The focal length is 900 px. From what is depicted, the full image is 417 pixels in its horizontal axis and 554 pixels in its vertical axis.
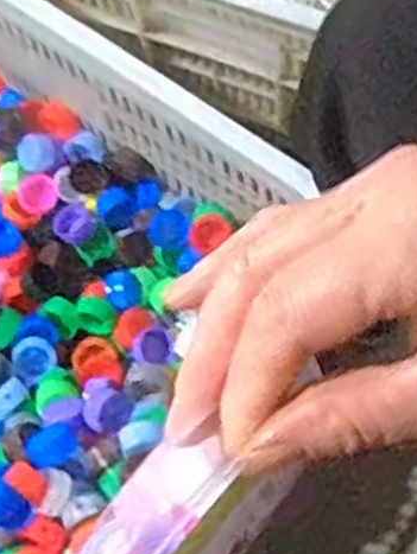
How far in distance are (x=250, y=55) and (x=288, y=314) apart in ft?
1.891

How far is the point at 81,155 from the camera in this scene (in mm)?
788

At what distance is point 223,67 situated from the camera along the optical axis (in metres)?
0.798

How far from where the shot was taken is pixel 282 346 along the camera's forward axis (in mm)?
215

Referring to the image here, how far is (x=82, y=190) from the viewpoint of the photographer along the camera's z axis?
2.587 feet

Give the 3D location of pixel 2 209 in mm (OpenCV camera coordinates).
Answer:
(-173, -58, 780)

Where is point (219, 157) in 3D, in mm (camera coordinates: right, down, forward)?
(8, -88, 655)

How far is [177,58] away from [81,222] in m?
0.173

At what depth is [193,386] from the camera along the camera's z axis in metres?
0.237

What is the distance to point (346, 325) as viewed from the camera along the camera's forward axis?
209 millimetres

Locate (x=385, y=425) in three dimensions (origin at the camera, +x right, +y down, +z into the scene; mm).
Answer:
(43, 36, 220)

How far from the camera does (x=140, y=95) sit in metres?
0.659

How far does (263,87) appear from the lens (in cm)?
80.4

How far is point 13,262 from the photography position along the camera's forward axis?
30.31 inches
